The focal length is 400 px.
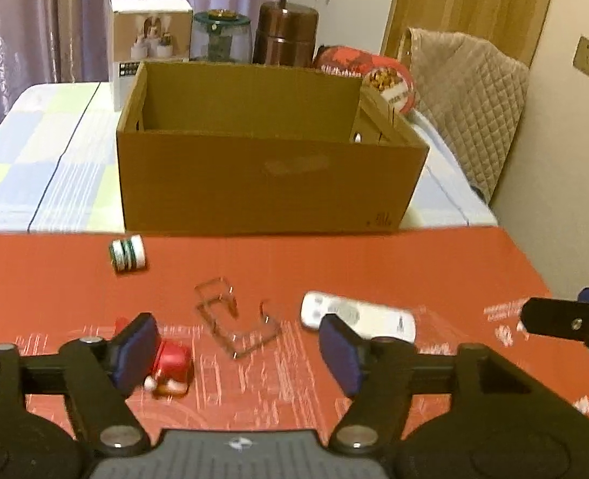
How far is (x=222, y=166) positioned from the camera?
384 millimetres

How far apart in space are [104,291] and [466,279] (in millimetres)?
415

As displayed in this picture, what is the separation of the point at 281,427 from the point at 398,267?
9.58 inches

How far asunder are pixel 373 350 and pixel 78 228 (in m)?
0.401

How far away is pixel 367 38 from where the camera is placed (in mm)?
863

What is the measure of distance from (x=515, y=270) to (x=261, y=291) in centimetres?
36.0

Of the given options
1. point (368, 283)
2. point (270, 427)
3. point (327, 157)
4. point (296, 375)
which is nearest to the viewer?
point (270, 427)

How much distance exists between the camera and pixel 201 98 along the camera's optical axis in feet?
1.764

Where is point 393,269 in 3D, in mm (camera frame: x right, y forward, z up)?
(117, 462, -35)

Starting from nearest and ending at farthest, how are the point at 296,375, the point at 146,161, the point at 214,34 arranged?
the point at 296,375 → the point at 146,161 → the point at 214,34

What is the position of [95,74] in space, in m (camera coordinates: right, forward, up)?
(-0.768, 1.346, 0.652)

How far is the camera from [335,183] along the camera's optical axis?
1.411ft

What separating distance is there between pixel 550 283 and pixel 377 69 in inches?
29.42

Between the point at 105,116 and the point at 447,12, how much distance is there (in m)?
0.762

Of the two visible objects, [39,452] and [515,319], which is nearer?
[39,452]

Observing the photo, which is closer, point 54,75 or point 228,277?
point 228,277

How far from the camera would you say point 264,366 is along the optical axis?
0.336 m

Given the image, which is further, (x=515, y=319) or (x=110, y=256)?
(x=515, y=319)

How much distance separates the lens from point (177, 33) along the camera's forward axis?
570 millimetres

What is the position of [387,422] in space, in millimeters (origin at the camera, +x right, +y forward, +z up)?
(18, 69, -34)

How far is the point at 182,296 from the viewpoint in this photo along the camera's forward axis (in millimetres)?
374

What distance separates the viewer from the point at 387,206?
0.473 m

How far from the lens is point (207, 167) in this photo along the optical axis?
0.382m
